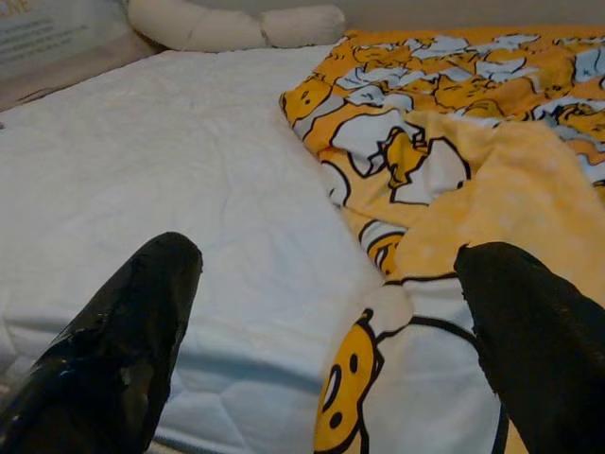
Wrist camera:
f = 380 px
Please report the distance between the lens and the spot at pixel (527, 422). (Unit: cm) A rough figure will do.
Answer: 7 centimeters
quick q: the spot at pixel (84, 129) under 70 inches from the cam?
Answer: Yes
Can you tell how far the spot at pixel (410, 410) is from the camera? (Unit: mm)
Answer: 214 millimeters
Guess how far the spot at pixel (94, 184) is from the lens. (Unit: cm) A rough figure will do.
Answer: 60 centimeters
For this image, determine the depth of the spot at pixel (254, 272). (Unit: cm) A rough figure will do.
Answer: 40 centimeters
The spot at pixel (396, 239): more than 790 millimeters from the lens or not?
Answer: No
